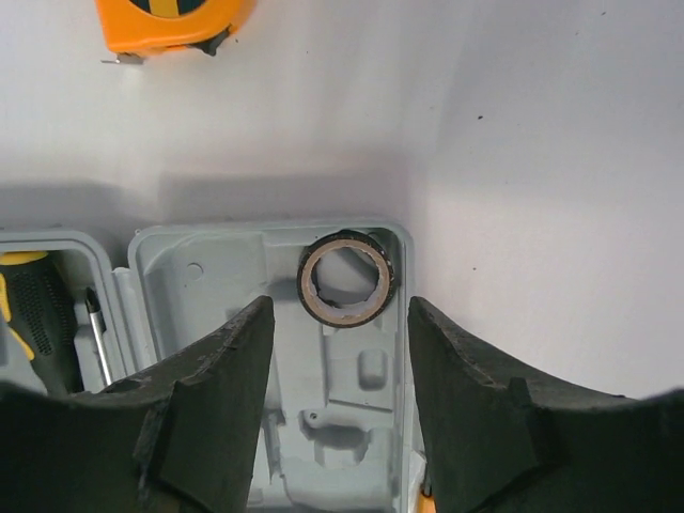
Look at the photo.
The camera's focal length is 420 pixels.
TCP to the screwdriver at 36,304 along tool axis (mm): 17
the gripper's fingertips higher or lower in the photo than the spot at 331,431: higher
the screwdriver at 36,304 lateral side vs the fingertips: left
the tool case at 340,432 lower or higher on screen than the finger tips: lower
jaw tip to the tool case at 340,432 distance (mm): 105
